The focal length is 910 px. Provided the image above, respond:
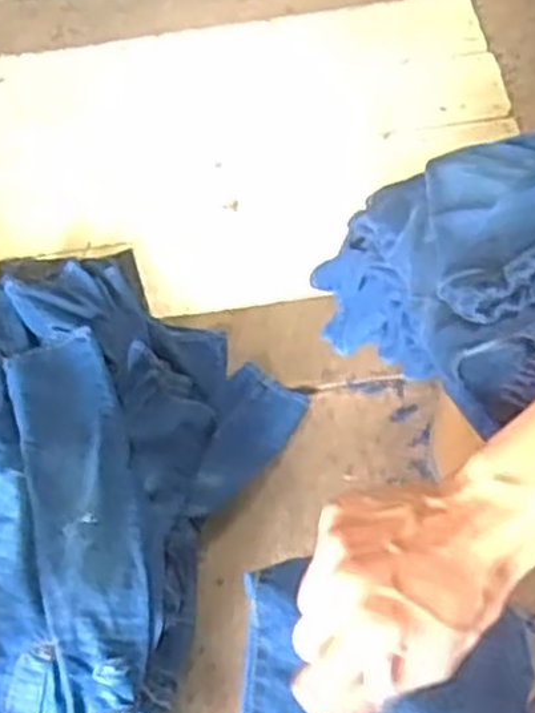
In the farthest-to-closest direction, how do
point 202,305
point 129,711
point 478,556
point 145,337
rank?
point 202,305
point 145,337
point 129,711
point 478,556

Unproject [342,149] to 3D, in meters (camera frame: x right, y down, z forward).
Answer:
(0.166, -0.462, 2.041)

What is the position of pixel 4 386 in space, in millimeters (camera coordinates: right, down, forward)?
(-456, 52, 1540)

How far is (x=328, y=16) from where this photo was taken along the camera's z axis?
2248mm

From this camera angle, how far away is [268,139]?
6.679 feet

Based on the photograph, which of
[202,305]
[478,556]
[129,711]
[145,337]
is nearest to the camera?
[478,556]

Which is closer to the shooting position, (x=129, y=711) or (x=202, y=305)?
(x=129, y=711)

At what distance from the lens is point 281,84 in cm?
211.5

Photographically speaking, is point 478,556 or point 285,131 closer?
point 478,556

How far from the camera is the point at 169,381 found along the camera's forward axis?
5.374ft

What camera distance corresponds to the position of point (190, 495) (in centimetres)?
149.2

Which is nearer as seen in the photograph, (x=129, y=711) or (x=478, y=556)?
(x=478, y=556)

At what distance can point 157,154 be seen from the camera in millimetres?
2029

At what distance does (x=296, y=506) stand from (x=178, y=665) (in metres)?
0.328

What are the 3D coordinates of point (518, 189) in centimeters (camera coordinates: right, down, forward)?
(27.9, -18.7, 103.8)

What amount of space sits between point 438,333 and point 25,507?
2.219 ft

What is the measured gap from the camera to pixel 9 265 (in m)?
1.867

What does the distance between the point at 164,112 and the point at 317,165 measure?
1.233 feet

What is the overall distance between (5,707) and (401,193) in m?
0.824

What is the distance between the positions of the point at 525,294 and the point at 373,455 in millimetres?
870

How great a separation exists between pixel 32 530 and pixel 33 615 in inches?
5.20

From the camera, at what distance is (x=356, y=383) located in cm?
172.5

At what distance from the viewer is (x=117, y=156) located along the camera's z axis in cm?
202.9
